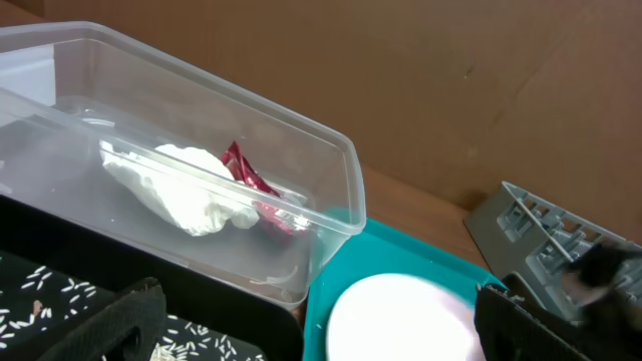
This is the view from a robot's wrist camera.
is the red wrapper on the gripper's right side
no
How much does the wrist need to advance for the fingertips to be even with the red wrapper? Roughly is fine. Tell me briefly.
Around 5 inches to go.
